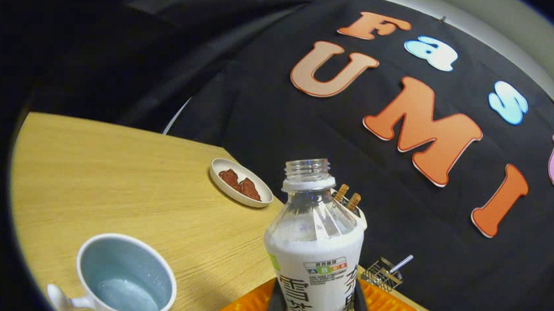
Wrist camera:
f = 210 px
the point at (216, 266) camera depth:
26 centimetres.
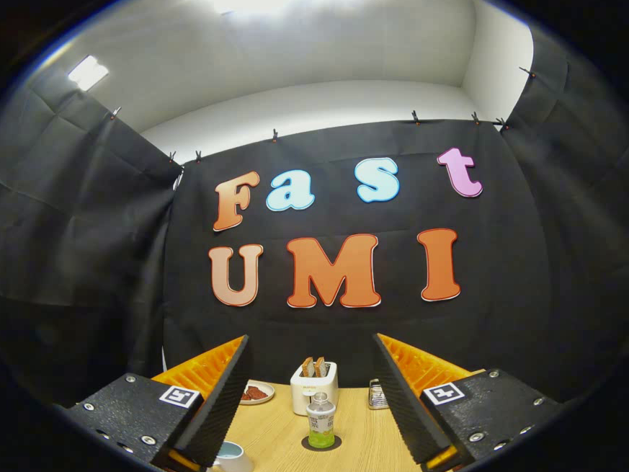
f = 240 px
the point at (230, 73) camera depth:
183 centimetres.
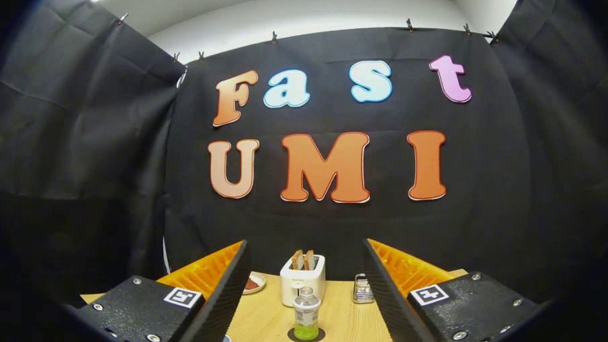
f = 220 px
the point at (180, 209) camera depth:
97 centimetres.
